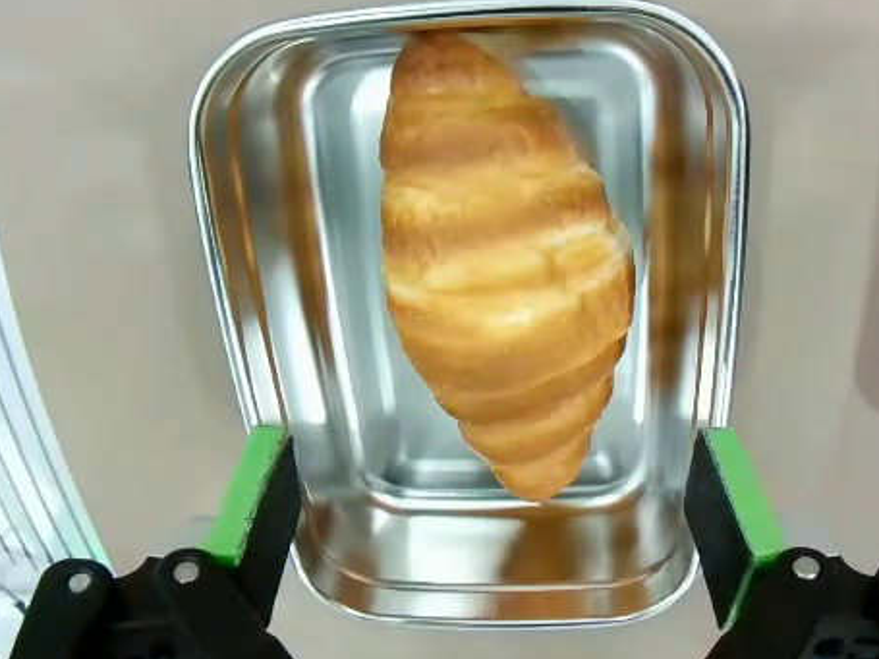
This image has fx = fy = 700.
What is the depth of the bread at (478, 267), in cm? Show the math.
Actual size ≈ 6.6 cm
Endpoints: (383, 267), (632, 267)
Apparent size = 632 - 383 = 249 px
Depth = focal length * actual size / apparent size = 700 * 6.6 / 249 = 18.6 cm
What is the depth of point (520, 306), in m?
0.171
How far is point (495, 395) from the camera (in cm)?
18.5
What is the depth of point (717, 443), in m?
0.122
